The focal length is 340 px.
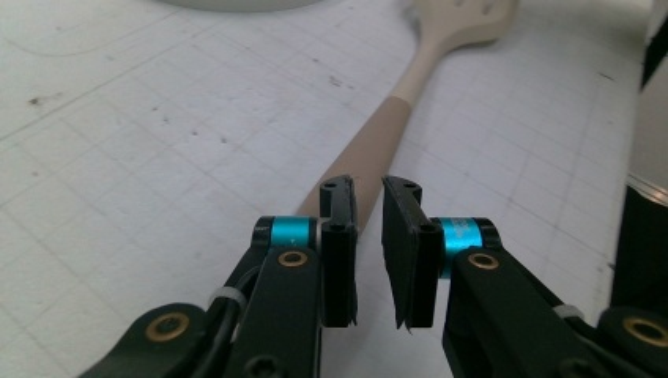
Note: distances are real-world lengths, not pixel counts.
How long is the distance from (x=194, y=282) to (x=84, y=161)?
2.99 inches

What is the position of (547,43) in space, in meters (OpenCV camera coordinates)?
(0.160, -0.109, 0.254)

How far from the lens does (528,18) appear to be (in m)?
0.271

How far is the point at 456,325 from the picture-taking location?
6.9 centimetres

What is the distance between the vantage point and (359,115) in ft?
0.602

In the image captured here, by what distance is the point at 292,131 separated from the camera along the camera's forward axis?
171mm

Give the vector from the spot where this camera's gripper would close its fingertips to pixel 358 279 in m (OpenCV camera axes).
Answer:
(0.000, 0.028, 0.021)

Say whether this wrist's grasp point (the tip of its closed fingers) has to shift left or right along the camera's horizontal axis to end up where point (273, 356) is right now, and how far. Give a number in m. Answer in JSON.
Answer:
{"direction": "left", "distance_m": 0.018}

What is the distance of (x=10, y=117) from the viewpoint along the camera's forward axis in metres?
0.153

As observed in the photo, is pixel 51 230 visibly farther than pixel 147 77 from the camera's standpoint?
No

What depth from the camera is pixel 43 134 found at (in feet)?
0.494

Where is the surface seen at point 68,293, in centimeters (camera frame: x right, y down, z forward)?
(-9.2, 3.6, 11.7)

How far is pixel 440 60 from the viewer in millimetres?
222

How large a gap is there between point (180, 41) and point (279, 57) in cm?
5.8

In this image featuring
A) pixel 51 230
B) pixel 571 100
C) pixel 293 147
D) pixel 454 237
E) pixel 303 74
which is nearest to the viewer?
pixel 454 237

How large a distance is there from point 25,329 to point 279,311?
0.359 ft

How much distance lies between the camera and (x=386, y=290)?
0.436ft

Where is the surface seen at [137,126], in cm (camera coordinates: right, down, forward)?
(-9.2, -2.9, 16.0)

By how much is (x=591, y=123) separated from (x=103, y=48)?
0.288 metres

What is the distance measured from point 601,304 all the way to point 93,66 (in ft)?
0.871

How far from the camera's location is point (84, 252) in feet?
0.411

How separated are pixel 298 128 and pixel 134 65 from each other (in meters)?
0.096

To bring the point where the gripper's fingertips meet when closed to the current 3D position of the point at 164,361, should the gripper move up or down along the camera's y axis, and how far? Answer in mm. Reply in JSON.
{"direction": "down", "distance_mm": 17}

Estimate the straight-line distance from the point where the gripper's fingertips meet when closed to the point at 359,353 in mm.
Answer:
51

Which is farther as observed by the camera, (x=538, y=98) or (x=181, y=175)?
(x=538, y=98)

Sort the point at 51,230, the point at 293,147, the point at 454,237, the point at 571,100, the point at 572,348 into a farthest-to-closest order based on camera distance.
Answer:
the point at 571,100, the point at 293,147, the point at 51,230, the point at 454,237, the point at 572,348

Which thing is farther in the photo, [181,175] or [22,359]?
[181,175]
